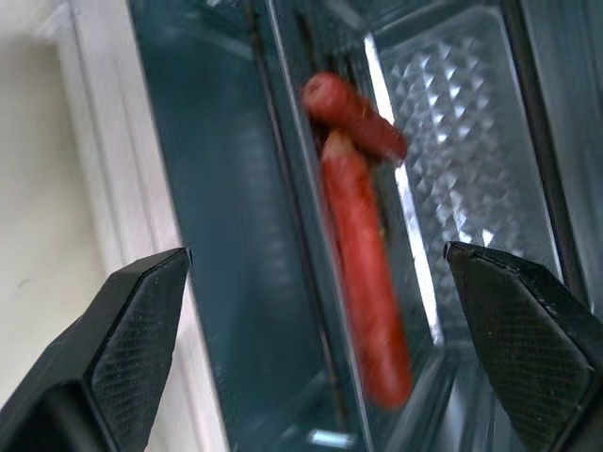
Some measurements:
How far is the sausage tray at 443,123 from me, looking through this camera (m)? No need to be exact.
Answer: About 0.27 meters.
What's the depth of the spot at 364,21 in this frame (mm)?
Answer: It's roughly 264 millimeters from the lens.
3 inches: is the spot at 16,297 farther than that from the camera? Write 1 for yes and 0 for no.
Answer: 1
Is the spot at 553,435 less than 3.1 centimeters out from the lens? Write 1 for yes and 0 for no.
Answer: 0
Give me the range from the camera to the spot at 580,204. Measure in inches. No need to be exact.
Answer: Depth: 9 inches.
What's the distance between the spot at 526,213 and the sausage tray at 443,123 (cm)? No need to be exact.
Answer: Somewhere around 8 centimeters.
